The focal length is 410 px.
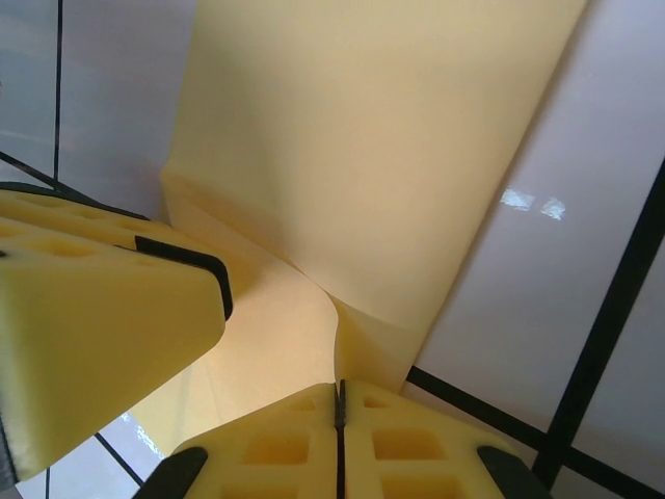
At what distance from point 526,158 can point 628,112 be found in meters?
0.015

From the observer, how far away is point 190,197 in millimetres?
122

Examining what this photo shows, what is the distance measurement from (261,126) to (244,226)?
0.026 meters

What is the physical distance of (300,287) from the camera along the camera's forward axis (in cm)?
10.1

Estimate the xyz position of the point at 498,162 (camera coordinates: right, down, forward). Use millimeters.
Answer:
(29, -16, 73)

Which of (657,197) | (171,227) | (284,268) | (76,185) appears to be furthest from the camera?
(76,185)

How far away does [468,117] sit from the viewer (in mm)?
75

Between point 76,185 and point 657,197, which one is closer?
point 657,197

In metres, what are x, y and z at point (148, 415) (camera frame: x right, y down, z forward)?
(-0.068, 0.060, 0.151)

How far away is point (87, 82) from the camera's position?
150 millimetres

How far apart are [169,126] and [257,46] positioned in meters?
0.041

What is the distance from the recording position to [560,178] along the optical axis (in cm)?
6.7

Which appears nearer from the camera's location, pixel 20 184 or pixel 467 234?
pixel 467 234

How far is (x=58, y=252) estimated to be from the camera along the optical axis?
74 mm

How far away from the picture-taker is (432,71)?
77 millimetres

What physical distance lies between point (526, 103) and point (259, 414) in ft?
0.235

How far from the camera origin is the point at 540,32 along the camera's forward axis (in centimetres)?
6.7

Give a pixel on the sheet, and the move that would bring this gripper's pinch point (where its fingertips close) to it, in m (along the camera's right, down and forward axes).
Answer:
(374, 146), offset (0.007, -0.057, -0.007)
